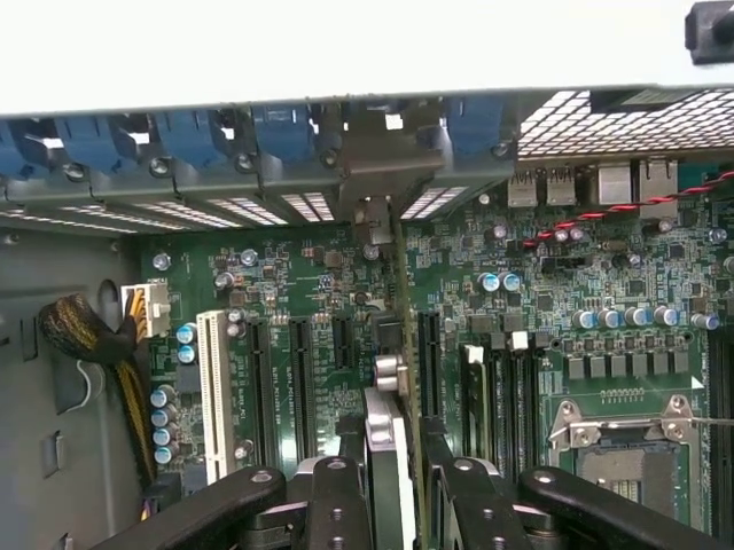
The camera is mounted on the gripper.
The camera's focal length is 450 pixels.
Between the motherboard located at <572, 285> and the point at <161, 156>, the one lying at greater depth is the motherboard located at <572, 285>.
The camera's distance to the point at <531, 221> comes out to 8.6 in.
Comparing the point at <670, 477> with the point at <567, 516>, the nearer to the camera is the point at <567, 516>.
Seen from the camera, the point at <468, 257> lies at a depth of 8.6 in.
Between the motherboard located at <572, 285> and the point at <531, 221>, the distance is 1.5 in.
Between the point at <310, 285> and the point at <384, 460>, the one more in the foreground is the point at <384, 460>.
